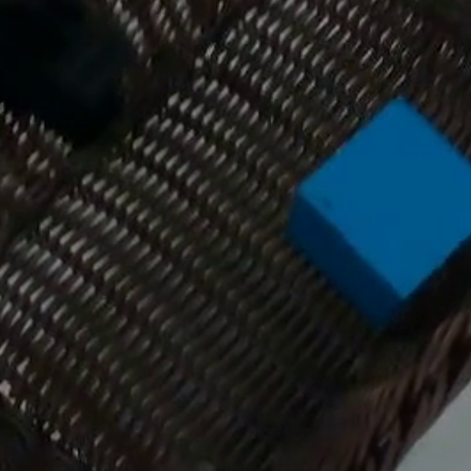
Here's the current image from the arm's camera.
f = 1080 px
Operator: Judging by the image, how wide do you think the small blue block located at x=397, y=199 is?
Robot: 0.072 metres
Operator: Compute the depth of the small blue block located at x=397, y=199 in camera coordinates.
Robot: 0.382 metres
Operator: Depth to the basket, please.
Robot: 0.426 metres
